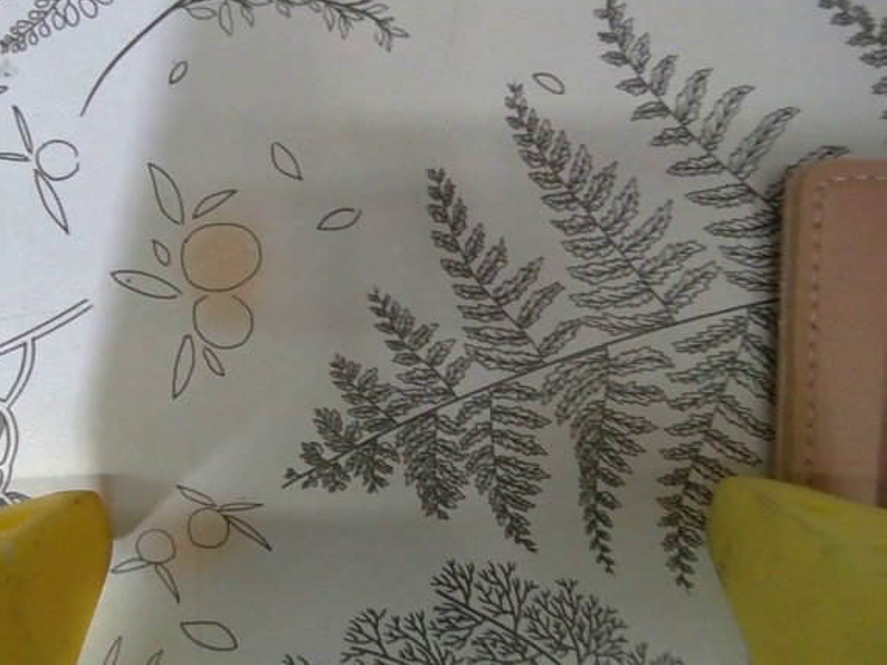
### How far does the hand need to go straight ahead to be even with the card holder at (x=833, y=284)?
I'd say 1.2 cm.

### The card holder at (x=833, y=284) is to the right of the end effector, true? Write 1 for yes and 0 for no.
1

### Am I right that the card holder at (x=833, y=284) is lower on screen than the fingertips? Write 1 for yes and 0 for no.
0.

